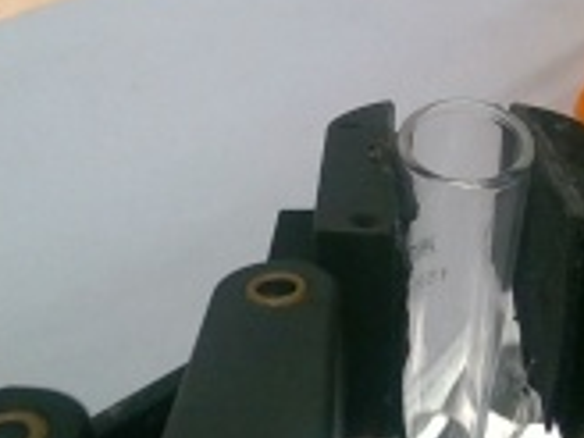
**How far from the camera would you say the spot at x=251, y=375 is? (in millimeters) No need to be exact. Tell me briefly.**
Maybe 63mm.

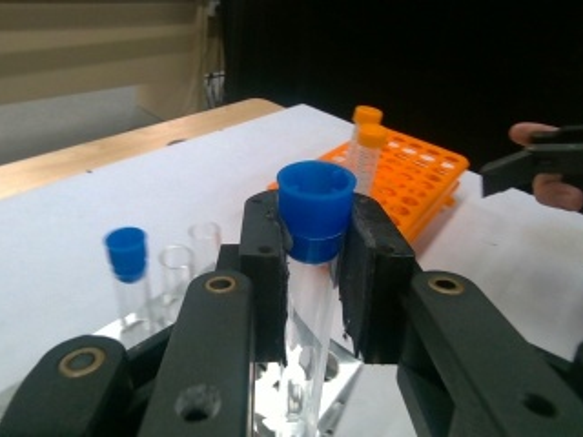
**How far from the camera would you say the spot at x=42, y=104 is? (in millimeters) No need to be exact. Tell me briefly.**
Maybe 1498mm.

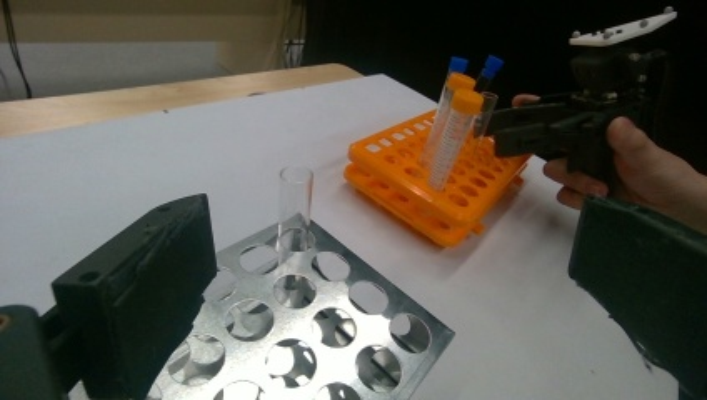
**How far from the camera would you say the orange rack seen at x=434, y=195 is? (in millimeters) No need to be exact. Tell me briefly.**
Maybe 292mm.

